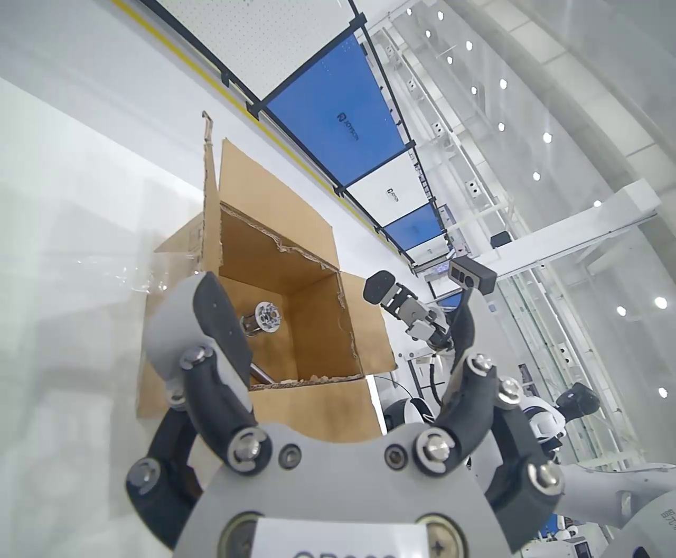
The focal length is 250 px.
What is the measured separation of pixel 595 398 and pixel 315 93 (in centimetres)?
312.3

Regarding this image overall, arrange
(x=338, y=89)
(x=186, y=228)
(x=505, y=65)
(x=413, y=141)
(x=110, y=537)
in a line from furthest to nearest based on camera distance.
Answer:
(x=505, y=65)
(x=413, y=141)
(x=338, y=89)
(x=186, y=228)
(x=110, y=537)

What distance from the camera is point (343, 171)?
305.0 centimetres

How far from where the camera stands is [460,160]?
5766 millimetres

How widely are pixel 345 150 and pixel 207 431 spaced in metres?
3.10

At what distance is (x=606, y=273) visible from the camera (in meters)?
4.52

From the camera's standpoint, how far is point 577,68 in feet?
11.40

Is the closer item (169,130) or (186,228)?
(186,228)

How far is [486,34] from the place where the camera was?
4.52 meters

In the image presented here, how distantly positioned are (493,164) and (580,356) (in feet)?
14.89

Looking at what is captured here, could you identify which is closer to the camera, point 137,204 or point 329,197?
point 137,204

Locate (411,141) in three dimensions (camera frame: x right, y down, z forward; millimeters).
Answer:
(780, -1594, 2878)

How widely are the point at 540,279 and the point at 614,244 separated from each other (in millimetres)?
1763

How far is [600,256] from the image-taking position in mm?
4528

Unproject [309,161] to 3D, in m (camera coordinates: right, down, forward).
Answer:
(-0.389, -1.320, 2.810)

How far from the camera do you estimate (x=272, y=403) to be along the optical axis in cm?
26.8

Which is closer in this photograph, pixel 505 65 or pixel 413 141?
pixel 413 141

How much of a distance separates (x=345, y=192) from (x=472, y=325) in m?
3.52

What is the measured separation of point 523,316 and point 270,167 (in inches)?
257.51

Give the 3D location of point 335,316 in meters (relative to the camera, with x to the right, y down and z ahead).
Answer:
(-0.018, 0.078, 0.526)

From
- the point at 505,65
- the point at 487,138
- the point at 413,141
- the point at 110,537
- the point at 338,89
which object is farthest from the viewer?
the point at 487,138

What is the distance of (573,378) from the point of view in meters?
5.13

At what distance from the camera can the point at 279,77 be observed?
1.96 m
